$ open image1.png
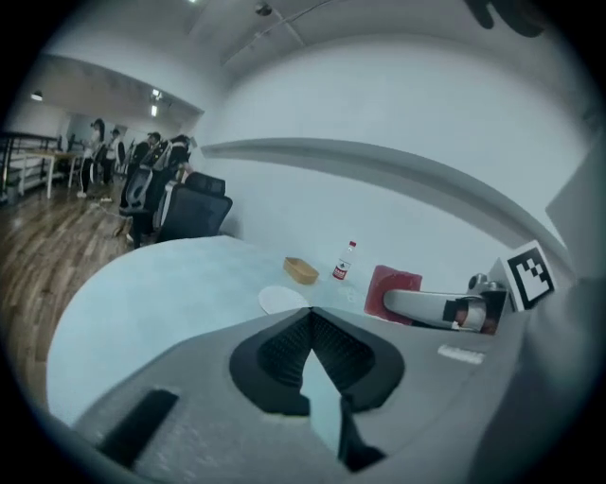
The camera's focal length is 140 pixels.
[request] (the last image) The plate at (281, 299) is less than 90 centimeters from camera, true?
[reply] yes
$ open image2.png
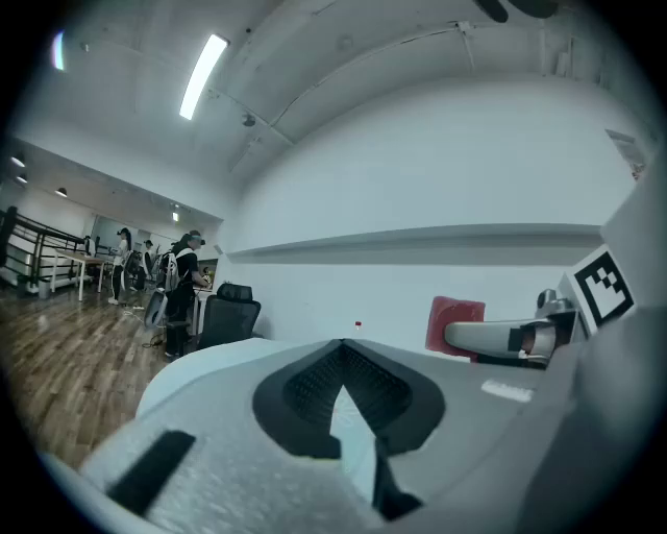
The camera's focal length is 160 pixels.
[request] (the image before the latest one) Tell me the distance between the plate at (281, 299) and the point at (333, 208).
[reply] About 67.4 centimeters apart.
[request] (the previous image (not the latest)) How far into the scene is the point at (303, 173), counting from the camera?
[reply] Approximately 103.0 centimeters.
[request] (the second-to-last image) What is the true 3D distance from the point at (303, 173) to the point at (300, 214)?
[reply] 32.2 centimeters
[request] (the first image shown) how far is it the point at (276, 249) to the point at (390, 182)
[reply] 92.3 centimeters or so.
